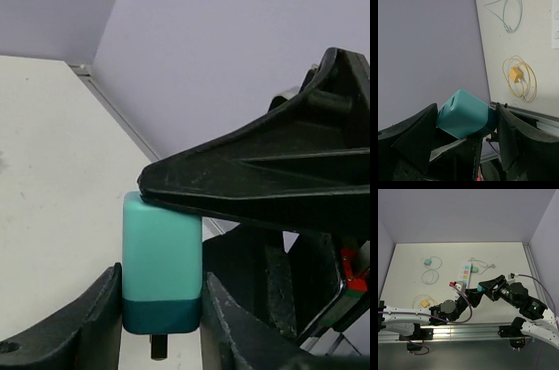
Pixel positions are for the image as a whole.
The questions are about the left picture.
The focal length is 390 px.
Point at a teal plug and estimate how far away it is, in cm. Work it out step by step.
Position in the image: (162, 280)
Opposite edges: (122, 275), (201, 275)
Span in the image = 201 - 122 = 79 px
Physical span ≈ 2.6 cm
Distance = focal length * physical span / span in the image = 390 * 2.6 / 79 = 12.8 cm
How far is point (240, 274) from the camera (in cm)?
18.5
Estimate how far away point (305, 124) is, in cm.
15.0
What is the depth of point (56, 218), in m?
0.521
